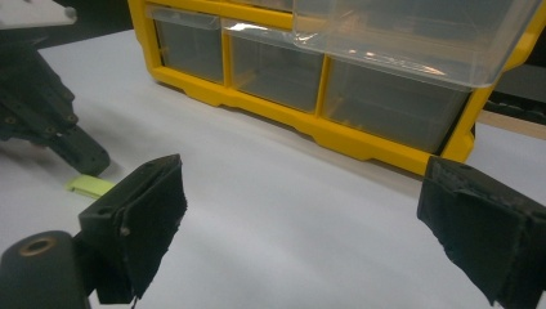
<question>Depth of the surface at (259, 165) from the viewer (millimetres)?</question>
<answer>The depth is 268 millimetres.</answer>
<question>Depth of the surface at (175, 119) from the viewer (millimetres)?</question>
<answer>The depth is 328 millimetres.</answer>
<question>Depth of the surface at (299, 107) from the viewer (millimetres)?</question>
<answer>The depth is 303 millimetres.</answer>
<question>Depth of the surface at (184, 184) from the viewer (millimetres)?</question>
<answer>The depth is 243 millimetres.</answer>
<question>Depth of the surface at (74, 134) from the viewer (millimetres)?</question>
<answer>The depth is 225 millimetres.</answer>
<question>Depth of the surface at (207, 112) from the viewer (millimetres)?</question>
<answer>The depth is 343 millimetres.</answer>
